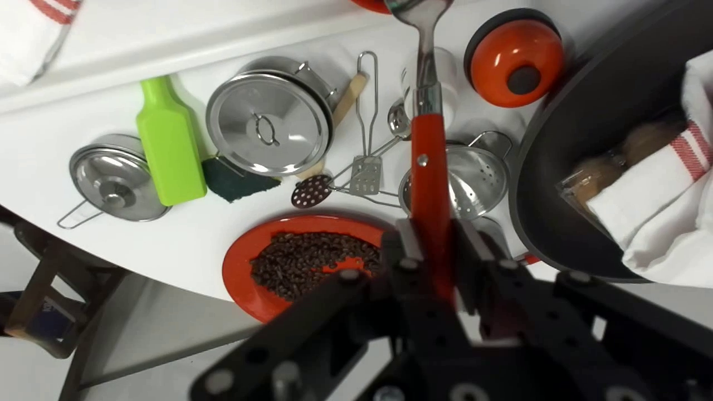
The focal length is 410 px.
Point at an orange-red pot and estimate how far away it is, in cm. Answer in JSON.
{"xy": [515, 62], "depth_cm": 29.0}
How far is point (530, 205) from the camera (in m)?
0.39
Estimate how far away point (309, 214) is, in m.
0.46
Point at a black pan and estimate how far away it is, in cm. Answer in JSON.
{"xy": [557, 184], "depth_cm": 37.3}
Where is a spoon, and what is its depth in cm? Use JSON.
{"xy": [430, 167], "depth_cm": 16.8}
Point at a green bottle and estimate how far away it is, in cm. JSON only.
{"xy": [170, 145], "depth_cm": 36.3}
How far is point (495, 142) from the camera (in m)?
0.38
